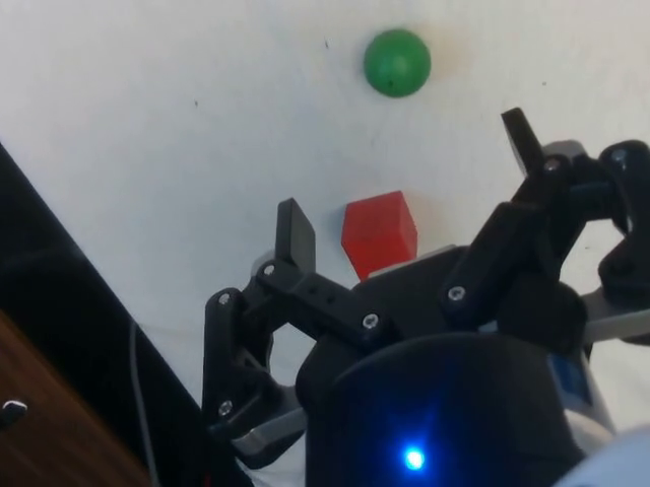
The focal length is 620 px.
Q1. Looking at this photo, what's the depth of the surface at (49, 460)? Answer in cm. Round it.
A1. 100 cm

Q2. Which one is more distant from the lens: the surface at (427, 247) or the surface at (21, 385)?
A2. the surface at (21, 385)

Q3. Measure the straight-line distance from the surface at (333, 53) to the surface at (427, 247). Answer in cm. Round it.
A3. 20 cm

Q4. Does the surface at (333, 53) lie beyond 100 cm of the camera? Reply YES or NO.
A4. NO

